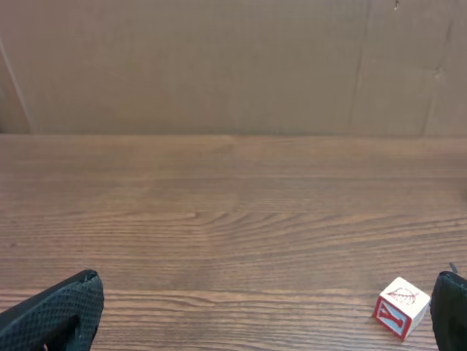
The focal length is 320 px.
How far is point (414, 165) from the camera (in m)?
0.516
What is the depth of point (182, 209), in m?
0.409
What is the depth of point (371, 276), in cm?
31.6
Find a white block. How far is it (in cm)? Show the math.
Pixel: (401, 306)
Endpoints: (386, 327), (415, 287)
Apparent span = √((415 − 386)² + (327 − 287)²) = 49 px
Actual span ≈ 4.1 cm
Depth = focal length × actual span / apparent span = 320 × 4.1 / 49 = 26.8 cm
